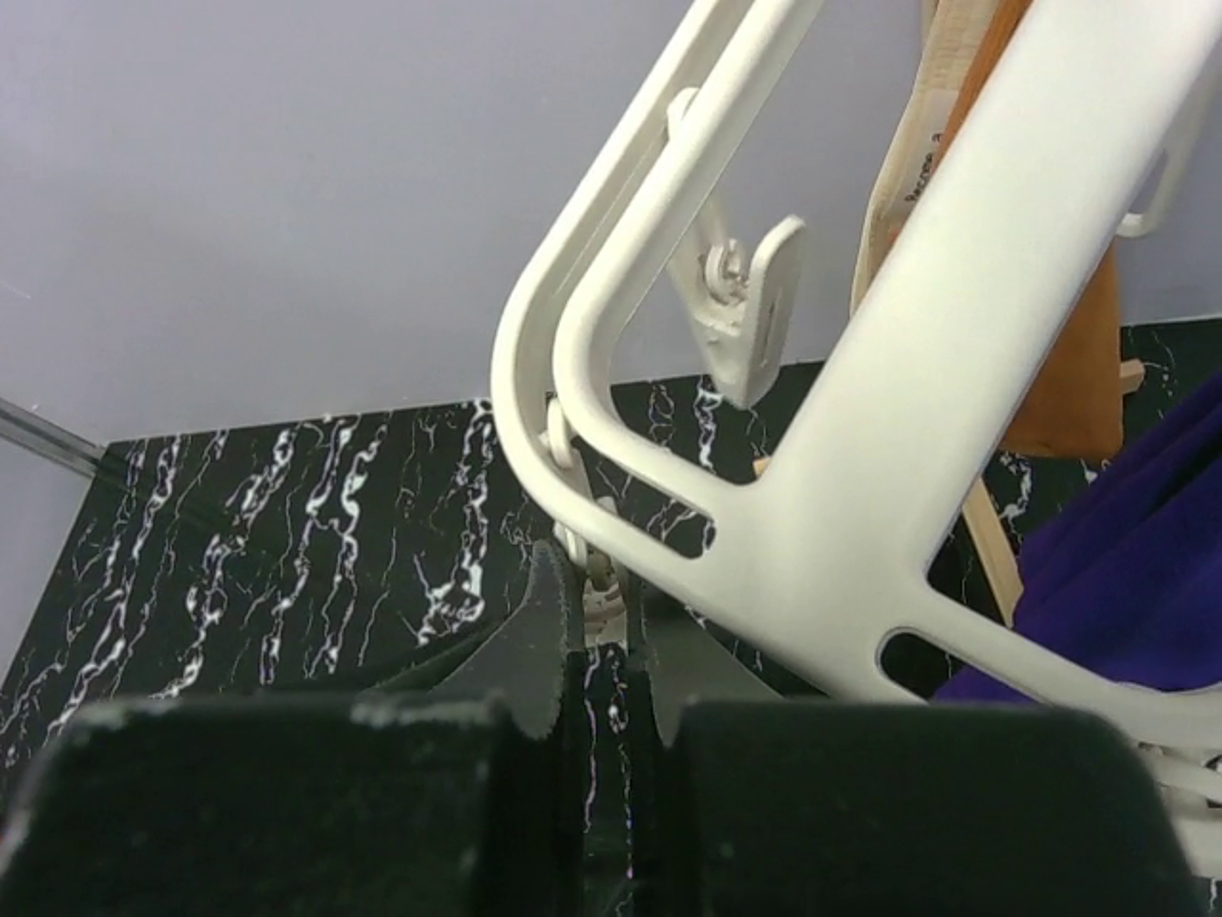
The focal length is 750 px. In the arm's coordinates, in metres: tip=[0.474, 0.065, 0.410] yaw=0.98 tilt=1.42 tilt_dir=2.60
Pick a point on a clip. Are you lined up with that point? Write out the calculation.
Clip: pixel (596, 581)
Spot straight below the gripper: (609, 564)
Error right in the picture ≈ 0.003 m
Error up in the picture ≈ -0.010 m
Picture right, in the arm's axes = (cos(yaw), sin(yaw)) = (cos(0.98), sin(0.98)) = (0.557, 0.830)
Picture up, in the arm's axes = (-sin(yaw), cos(yaw)) = (-0.830, 0.557)
Move = error right · picture right + error up · picture up = 0.003 · (0.557, 0.830) + (-0.010) · (-0.830, 0.557) = (0.010, -0.003) m
Target = tip + move = (0.474, 0.065) + (0.010, -0.003) = (0.484, 0.062) m
Distance to move = √(0.010² + (-0.003)²) = 0.010 m
Lined up (within 0.02 m)? 0.010 < 0.02, so yes
